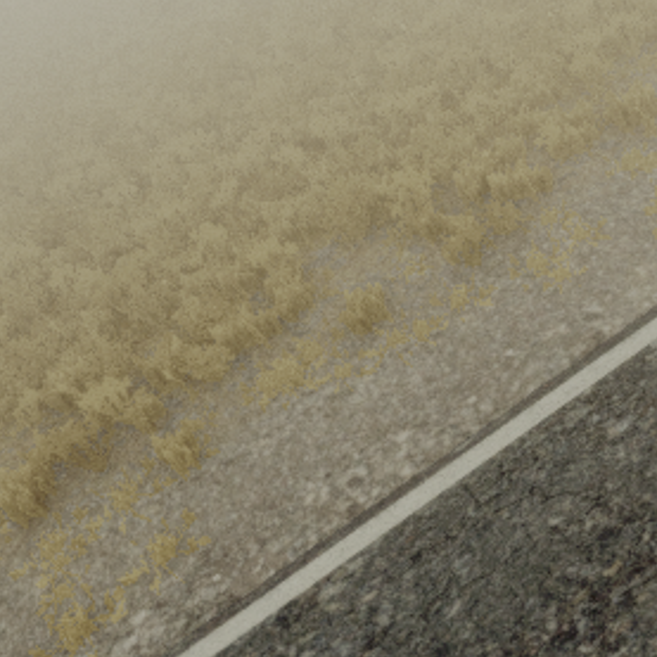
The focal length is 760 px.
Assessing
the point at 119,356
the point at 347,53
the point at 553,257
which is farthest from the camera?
the point at 347,53

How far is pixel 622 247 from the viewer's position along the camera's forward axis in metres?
6.33

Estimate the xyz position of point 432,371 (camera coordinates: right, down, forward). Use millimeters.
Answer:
(857, 298, 6261)

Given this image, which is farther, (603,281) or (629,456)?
(603,281)

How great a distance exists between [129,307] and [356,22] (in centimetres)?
674

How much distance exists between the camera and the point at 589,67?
8.02 m

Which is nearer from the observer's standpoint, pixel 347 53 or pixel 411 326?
pixel 411 326

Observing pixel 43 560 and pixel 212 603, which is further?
pixel 43 560

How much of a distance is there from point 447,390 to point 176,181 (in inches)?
245

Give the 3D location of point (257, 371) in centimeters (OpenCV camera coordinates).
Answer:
(-64, 33, 720)

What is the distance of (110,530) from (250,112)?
23.9 ft

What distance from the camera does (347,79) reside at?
11.4 metres

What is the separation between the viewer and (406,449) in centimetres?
579

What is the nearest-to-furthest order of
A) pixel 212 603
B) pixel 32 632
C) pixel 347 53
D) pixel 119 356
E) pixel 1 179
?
1. pixel 212 603
2. pixel 32 632
3. pixel 119 356
4. pixel 347 53
5. pixel 1 179

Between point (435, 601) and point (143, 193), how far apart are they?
8699 millimetres

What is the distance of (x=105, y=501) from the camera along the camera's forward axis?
680cm

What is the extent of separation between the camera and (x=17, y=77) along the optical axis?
20.0 meters

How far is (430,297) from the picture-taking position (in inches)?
272

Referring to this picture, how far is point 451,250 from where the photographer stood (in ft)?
23.0

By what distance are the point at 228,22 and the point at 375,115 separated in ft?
23.3

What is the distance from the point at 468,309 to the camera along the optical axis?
659 centimetres

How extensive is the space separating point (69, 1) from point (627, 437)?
25.2m

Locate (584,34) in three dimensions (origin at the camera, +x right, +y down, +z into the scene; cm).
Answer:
(309, -355, 853)
